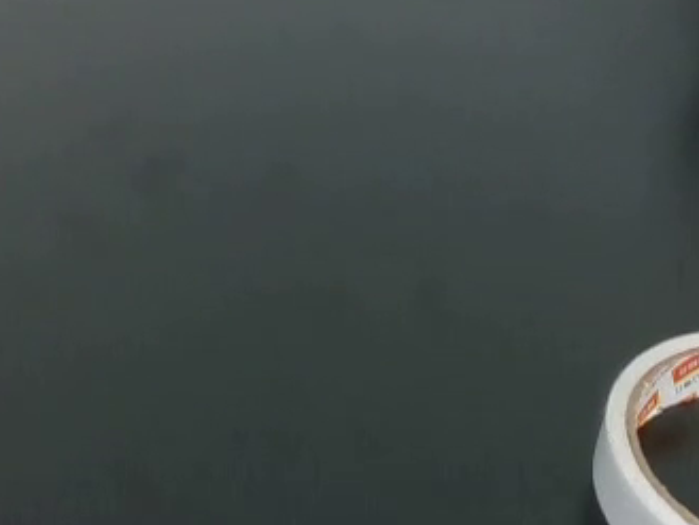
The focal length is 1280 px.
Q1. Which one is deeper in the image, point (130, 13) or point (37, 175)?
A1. Point (130, 13).

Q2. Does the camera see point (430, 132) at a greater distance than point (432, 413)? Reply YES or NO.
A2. YES.

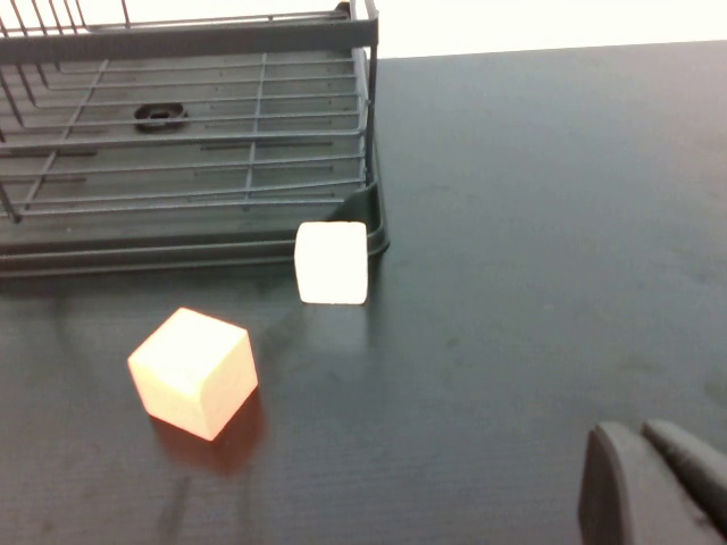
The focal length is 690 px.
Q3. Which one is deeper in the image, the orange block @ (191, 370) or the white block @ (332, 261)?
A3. The white block.

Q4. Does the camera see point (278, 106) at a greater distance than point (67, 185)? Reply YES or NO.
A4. YES.

